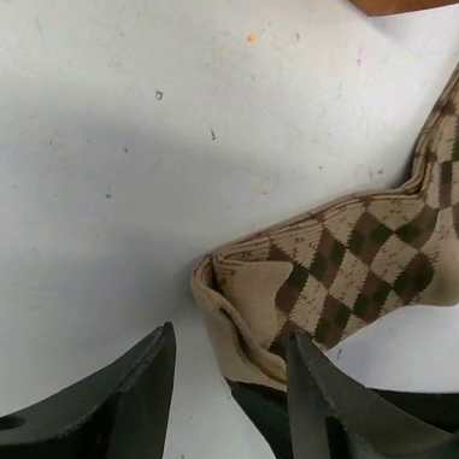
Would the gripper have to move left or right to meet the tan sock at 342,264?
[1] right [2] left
1
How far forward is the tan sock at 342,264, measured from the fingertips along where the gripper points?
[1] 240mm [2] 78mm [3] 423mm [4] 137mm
2
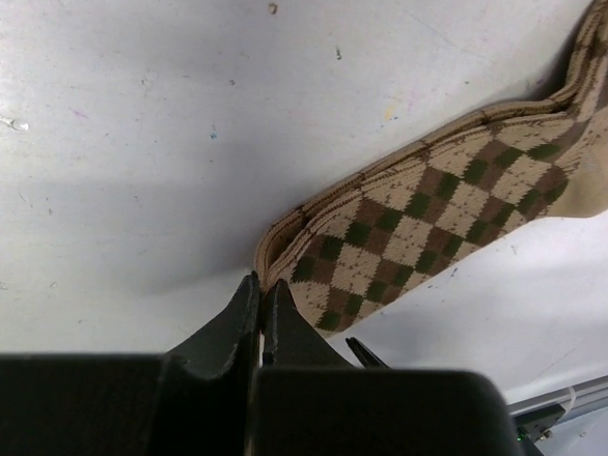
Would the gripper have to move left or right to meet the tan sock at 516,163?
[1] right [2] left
1
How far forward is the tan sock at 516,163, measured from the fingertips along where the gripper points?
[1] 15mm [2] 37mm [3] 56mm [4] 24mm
3
